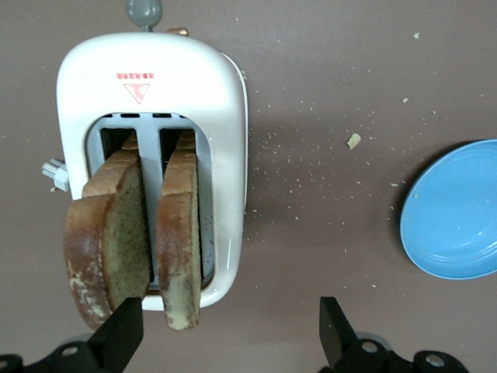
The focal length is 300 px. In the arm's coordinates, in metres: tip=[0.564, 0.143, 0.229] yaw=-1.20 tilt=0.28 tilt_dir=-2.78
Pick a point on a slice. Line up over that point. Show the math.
Slice: pixel (176, 229)
Spot straight below the gripper: (238, 230)
Error right in the picture ~ -0.028 m
Error up in the picture ~ 0.041 m
Picture right, in the arm's axes = (cos(yaw), sin(yaw)) = (cos(-1.20), sin(-1.20)) = (0.362, -0.932)
Picture up, in the arm's axes = (-sin(yaw), cos(yaw)) = (0.932, 0.362)
Move = error right * picture right + error up * picture up = -0.028 * (0.362, -0.932) + 0.041 * (0.932, 0.362) = (0.028, 0.041) m
New position = tip + move = (0.564, 0.143) + (0.028, 0.041) = (0.592, 0.184) m
Distance to move = sqrt(0.028**2 + 0.041**2) = 0.050 m
Already lined up (within 0.02 m)? 0.050 >= 0.02, so no
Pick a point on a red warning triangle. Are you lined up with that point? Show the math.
Red warning triangle: pixel (137, 89)
Spot straight below the gripper: (238, 230)
Error right in the picture ~ -0.063 m
Error up in the picture ~ 0.109 m
Picture right, in the arm's axes = (cos(yaw), sin(yaw)) = (cos(-1.20), sin(-1.20)) = (0.362, -0.932)
Picture up, in the arm's axes = (-sin(yaw), cos(yaw)) = (0.932, 0.362)
Move = error right * picture right + error up * picture up = -0.063 * (0.362, -0.932) + 0.109 * (0.932, 0.362) = (0.079, 0.098) m
New position = tip + move = (0.564, 0.143) + (0.079, 0.098) = (0.643, 0.241) m
Distance to move = sqrt(0.079**2 + 0.098**2) = 0.126 m
Lined up (within 0.02 m)? 0.126 >= 0.02, so no
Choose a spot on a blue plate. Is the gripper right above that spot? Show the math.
Blue plate: pixel (449, 211)
Spot straight below the gripper: (238, 230)
Error right in the picture ~ 0.277 m
Error up in the picture ~ -0.060 m (measured parallel to the ground, though from here the point appears above the landing spot)
Picture right, in the arm's axes = (cos(yaw), sin(yaw)) = (cos(-1.20), sin(-1.20)) = (0.362, -0.932)
Picture up, in the arm's axes = (-sin(yaw), cos(yaw)) = (0.932, 0.362)
Move = error right * picture right + error up * picture up = 0.277 * (0.362, -0.932) + (-0.060) * (0.932, 0.362) = (0.044, -0.280) m
New position = tip + move = (0.564, 0.143) + (0.044, -0.280) = (0.608, -0.137) m
Distance to move = sqrt(0.044**2 + (-0.280)**2) = 0.283 m
Lined up (within 0.02 m)? 0.283 >= 0.02, so no
